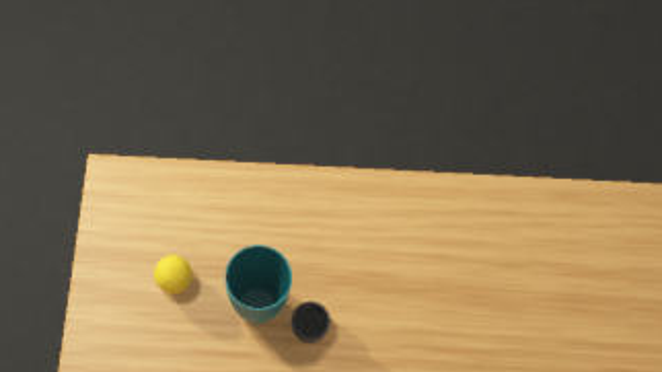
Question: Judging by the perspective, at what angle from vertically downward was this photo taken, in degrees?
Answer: around 24 deg

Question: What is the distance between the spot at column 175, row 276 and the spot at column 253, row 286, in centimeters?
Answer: around 8.0cm

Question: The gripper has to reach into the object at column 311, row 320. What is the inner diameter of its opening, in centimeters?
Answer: around 3.2cm

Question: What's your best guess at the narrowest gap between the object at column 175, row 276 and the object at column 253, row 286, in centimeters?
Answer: around 4.3cm

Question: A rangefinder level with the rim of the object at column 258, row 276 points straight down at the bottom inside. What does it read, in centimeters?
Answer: around 9.3cm

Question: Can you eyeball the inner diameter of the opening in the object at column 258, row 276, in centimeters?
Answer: around 5.7cm

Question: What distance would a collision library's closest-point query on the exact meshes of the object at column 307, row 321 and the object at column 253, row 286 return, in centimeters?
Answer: around 1.3cm

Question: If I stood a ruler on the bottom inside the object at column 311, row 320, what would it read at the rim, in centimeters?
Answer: around 1.6cm

